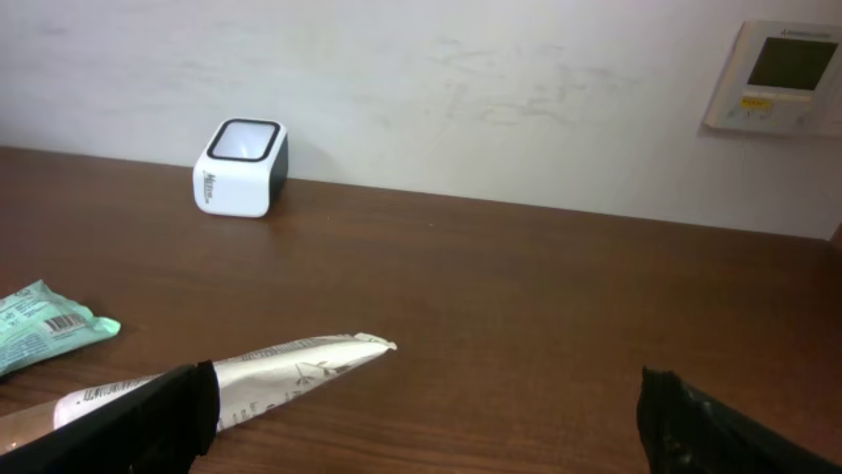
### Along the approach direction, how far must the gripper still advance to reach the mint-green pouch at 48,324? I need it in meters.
0.174

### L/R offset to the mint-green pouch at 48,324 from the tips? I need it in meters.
left: 0.264

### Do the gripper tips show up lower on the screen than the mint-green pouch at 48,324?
yes

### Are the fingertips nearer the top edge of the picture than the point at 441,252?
no

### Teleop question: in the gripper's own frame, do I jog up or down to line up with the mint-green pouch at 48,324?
down

